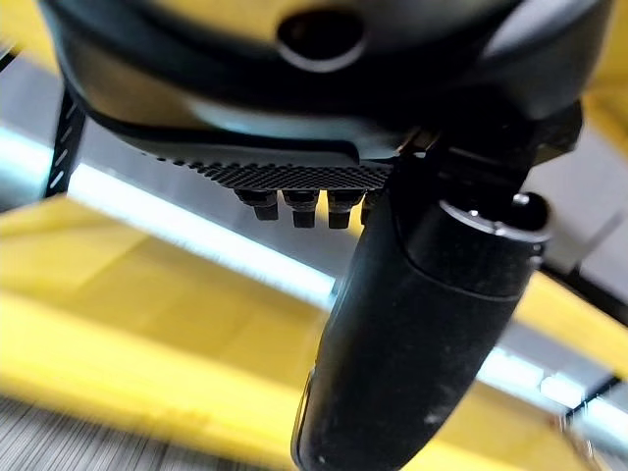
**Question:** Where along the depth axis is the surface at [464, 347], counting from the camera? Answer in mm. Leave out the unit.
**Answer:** 67

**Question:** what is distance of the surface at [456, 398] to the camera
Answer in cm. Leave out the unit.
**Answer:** 7.4

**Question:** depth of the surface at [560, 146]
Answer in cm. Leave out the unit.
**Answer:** 6.1

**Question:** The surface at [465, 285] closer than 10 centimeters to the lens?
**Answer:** Yes.

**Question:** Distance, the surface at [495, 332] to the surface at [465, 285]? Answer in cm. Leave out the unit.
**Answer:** 1.4

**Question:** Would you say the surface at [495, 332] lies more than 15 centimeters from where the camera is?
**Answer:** No.

